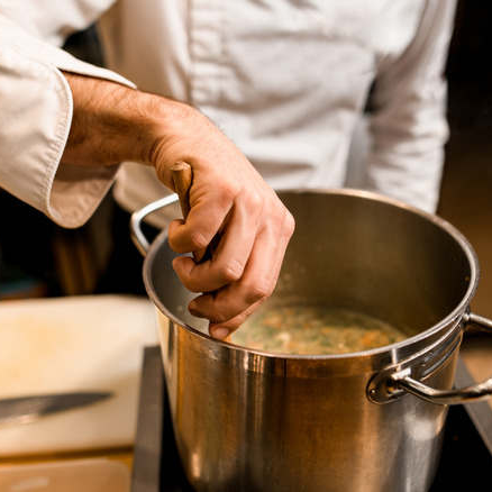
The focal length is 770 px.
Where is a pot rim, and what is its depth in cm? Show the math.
Location: (365, 353)
Opposite edges: (156, 306), (476, 275)
Span in pixels = sqrt((476 - 156)^2 + (306 - 275)^2) = 321 px
Physical span ≈ 25.0 cm
Distance = focal length * physical span / span in pixels = 770 * 25.0 / 321 = 60.0 cm
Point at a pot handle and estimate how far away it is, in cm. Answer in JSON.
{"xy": [488, 384], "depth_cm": 56.6}
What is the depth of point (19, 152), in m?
0.775
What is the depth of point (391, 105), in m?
1.295
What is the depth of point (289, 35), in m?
1.027
